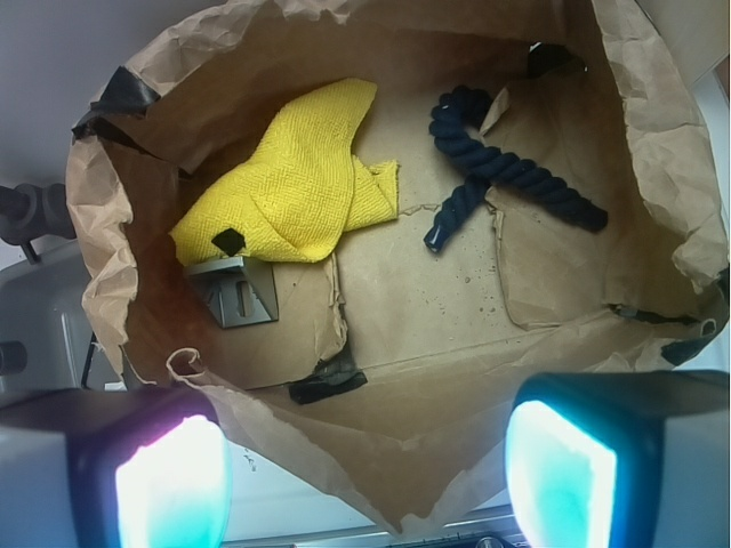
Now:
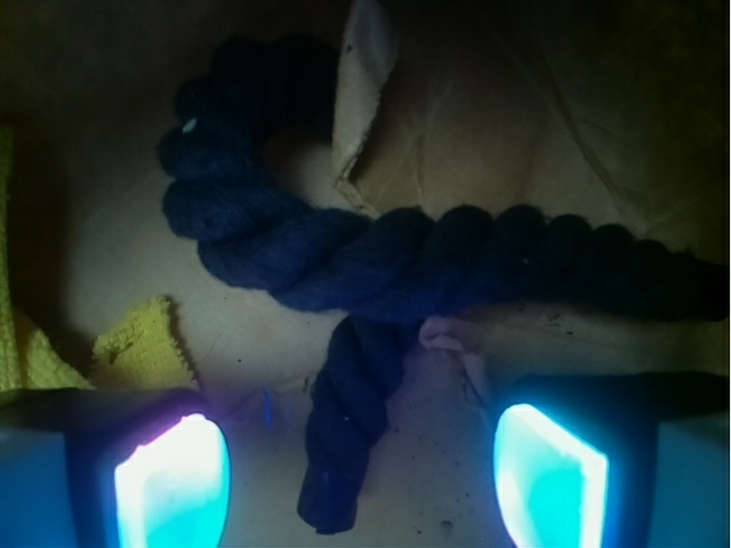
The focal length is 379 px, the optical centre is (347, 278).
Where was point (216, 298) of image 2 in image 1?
[414, 168]
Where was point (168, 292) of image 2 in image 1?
[397, 160]
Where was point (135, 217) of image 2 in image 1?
[394, 131]
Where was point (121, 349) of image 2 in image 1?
[376, 173]
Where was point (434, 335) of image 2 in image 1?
[489, 202]
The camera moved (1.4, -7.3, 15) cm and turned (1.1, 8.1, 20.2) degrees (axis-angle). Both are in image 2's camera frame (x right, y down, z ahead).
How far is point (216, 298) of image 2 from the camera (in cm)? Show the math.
Same point in image 1: (414, 168)
Lens distortion: small
With the camera's turn undone = (414, 168) rotated by (-1.1, -8.1, -20.2) degrees = (321, 170)
Disparity in y = 170 - 298 = -128 px
Pixels from centre = 170 - 278 = -108 px
Depth = (focal length * move down - pixels from centre * move ahead) / disparity = (379 * (-7.3) - (-108) * 15) / (-128) = (-2766.7 - (-1620)) / (-128) = -1146.7 / (-128) = 9.0 cm
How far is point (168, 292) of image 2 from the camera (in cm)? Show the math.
Same point in image 1: (397, 160)
Lens distortion: small
With the camera's turn undone = (397, 160) rotated by (-1.1, -8.1, -20.2) degrees = (302, 167)
Disparity in x = 302 - 168 = 134 px
Pixels from centre = 302 - 347 = -45 px
Depth = (focal length * move right - pixels from centre * move ahead) / disparity = (379 * 1.4 - (-45) * 15) / 134 = (530.6 - (-675)) / 134 = 1205.6 / 134 = 9.0 cm
